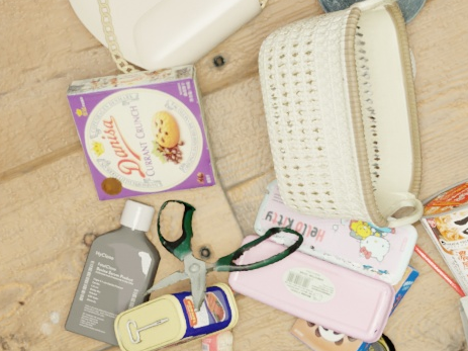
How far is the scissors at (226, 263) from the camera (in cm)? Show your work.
Edge pixels: (159, 208), (301, 246)
True span across the view ~ 17.0 cm
Span in pixels = sqrt((301 - 159)**2 + (246 - 208)**2) = 147 px
Focal length ~ 930 px
Depth = focal length * true span / span in pixels = 930 * 17.0 / 147 = 107.6 cm
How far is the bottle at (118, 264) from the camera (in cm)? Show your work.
Edge pixels: (143, 202), (98, 341)
True span across the view ~ 17.7 cm
Span in pixels = sqrt((143 - 98)**2 + (341 - 202)**2) = 146 px
Depth = focal length * true span / span in pixels = 930 * 17.7 / 146 = 112.7 cm
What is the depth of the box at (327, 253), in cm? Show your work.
Edge pixels: (254, 226), (406, 277)
True span across the view ~ 19.0 cm
Span in pixels = sqrt((406 - 254)**2 + (277 - 226)**2) = 160 px
Depth = focal length * true span / span in pixels = 930 * 19.0 / 160 = 110.4 cm
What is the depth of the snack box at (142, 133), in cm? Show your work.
Edge pixels: (80, 142), (203, 121)
True span across the view ~ 14.7 cm
Span in pixels = sqrt((203 - 80)**2 + (142 - 121)**2) = 125 px
Depth = focal length * true span / span in pixels = 930 * 14.7 / 125 = 109.4 cm
